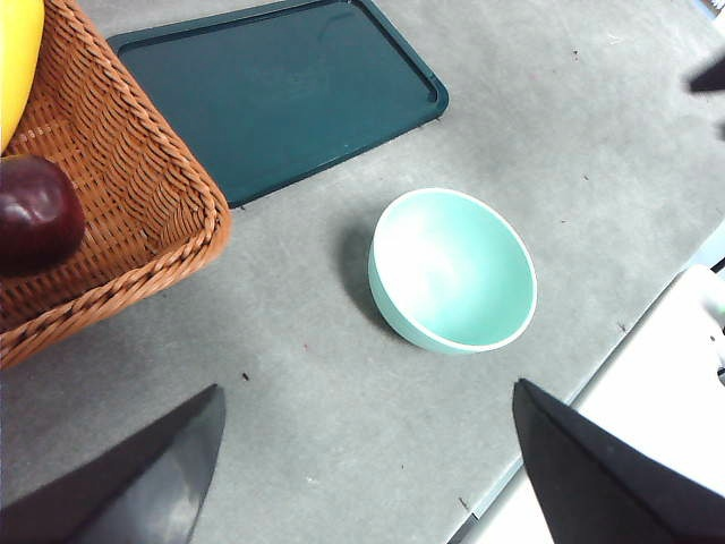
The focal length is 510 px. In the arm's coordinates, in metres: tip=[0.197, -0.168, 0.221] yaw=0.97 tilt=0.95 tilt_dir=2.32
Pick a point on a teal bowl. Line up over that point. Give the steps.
Teal bowl: at (451, 274)
Where the gripper would land: (265, 512)
Offset right in the image ≈ 0.129 m
Offset up in the image ≈ 0.177 m
Image right, in the arm's axes = (cos(yaw), sin(yaw)) = (cos(0.97), sin(0.97)) = (0.565, 0.825)
Image up, in the arm's axes = (-sin(yaw), cos(yaw)) = (-0.825, 0.565)
Move = offset right * image right + offset up * image up = 0.129 * (0.565, 0.825) + 0.177 * (-0.825, 0.565) = (-0.073, 0.206) m
Target = tip + move = (0.197, -0.168) + (-0.073, 0.206) = (0.124, 0.038) m
Distance to move = sqrt((-0.073)^2 + 0.206^2) = 0.219 m
Lined up before the move (within 0.02 m)? 0.219 >= 0.02, so no
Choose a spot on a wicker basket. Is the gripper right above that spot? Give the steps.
Wicker basket: at (156, 212)
Where the gripper would land: (265, 512)
Offset right in the image ≈ -0.089 m
Offset up in the image ≈ 0.160 m
Image right, in the arm's axes = (cos(yaw), sin(yaw)) = (cos(0.97), sin(0.97)) = (0.565, 0.825)
Image up, in the arm's axes = (-sin(yaw), cos(yaw)) = (-0.825, 0.565)
Move = offset right * image right + offset up * image up = -0.089 * (0.565, 0.825) + 0.160 * (-0.825, 0.565) = (-0.182, 0.017) m
Target = tip + move = (0.197, -0.168) + (-0.182, 0.017) = (0.015, -0.151) m
Distance to move = sqrt((-0.182)^2 + 0.017^2) = 0.183 m
Lined up (within 0.02 m)? 0.183 >= 0.02, so no
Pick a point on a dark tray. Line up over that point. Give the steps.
Dark tray: at (275, 91)
Where the gripper would land: (265, 512)
Offset right in the image ≈ -0.028 m
Offset up in the image ≈ 0.312 m
Image right, in the arm's axes = (cos(yaw), sin(yaw)) = (cos(0.97), sin(0.97)) = (0.565, 0.825)
Image up, in the arm's axes = (-sin(yaw), cos(yaw)) = (-0.825, 0.565)
Move = offset right * image right + offset up * image up = -0.028 * (0.565, 0.825) + 0.312 * (-0.825, 0.565) = (-0.273, 0.153) m
Target = tip + move = (0.197, -0.168) + (-0.273, 0.153) = (-0.076, -0.015) m
Distance to move = sqrt((-0.273)^2 + 0.153^2) = 0.313 m
Lined up before the move (within 0.02 m)? 0.313 >= 0.02, so no
